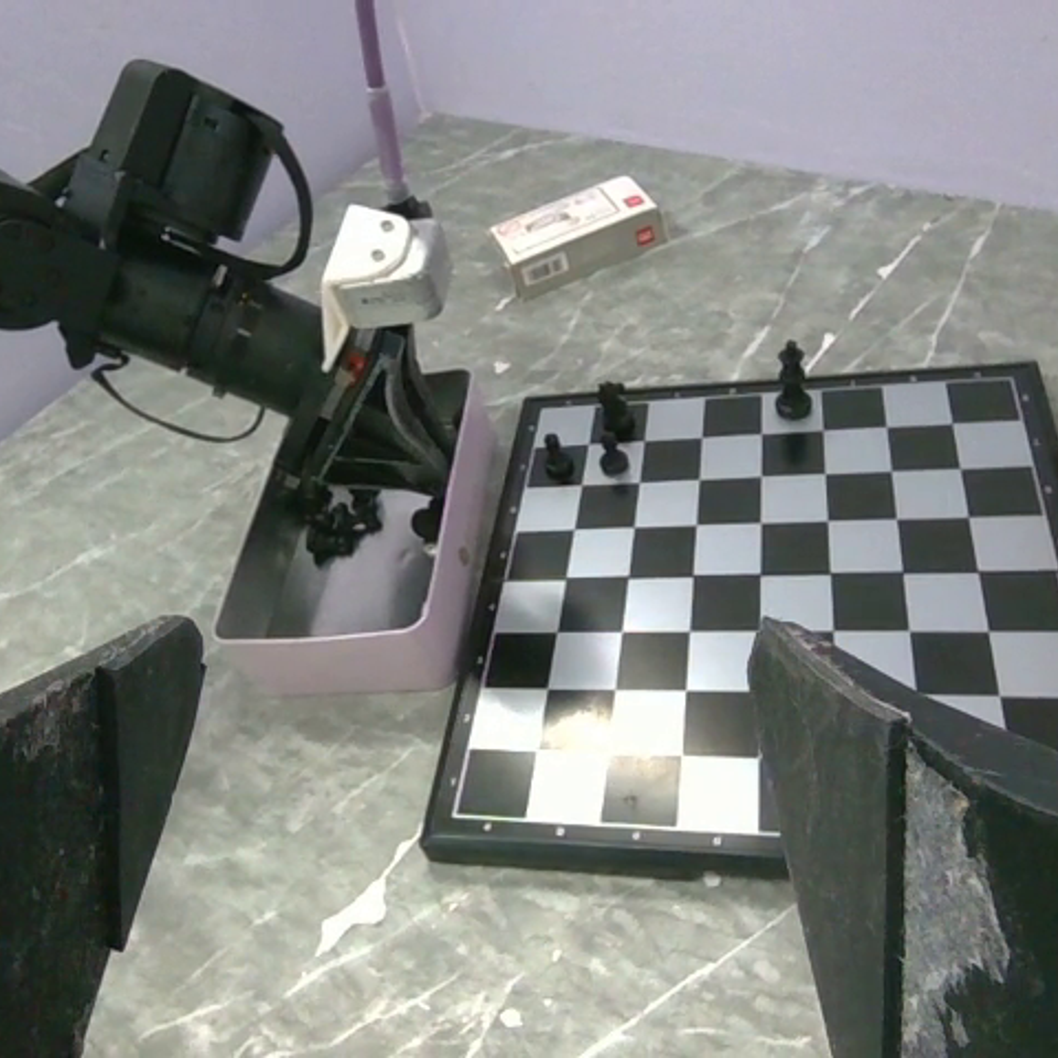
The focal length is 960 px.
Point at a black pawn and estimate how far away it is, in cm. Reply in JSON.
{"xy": [558, 468], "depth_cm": 53.0}
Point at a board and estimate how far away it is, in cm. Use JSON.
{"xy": [871, 519], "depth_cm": 45.9}
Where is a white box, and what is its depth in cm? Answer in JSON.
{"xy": [598, 225], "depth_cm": 66.0}
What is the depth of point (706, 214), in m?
0.696
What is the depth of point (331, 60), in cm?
85.7
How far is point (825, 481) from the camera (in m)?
0.482
